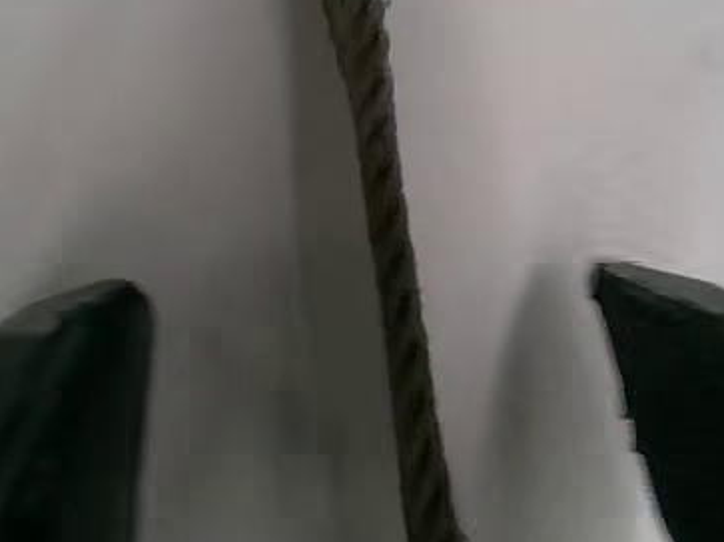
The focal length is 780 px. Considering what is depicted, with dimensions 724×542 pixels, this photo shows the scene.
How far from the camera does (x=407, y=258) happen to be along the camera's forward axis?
0.263 ft

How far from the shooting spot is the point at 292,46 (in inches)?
4.25

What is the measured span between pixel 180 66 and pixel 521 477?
0.235 ft

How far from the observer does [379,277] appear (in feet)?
0.261

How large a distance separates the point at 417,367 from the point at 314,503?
31mm

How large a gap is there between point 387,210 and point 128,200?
37 millimetres

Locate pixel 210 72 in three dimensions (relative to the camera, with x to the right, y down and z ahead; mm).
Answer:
(-21, -27, 104)

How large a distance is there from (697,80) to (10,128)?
0.109m

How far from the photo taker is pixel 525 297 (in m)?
0.114

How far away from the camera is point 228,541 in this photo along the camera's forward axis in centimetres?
9.3

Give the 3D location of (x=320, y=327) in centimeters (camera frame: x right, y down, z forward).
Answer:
(-0.6, 0.7, 10.3)

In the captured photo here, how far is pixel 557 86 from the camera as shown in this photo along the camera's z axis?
122 millimetres

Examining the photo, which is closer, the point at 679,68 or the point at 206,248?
the point at 206,248

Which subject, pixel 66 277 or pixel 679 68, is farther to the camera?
pixel 679 68

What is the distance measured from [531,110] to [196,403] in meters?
0.066

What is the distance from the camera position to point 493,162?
11.7 cm

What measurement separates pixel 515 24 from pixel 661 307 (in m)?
0.056

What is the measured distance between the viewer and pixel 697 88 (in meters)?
0.131

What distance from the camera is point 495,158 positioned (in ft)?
0.384

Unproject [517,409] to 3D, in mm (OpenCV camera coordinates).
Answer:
(21, 19, 109)
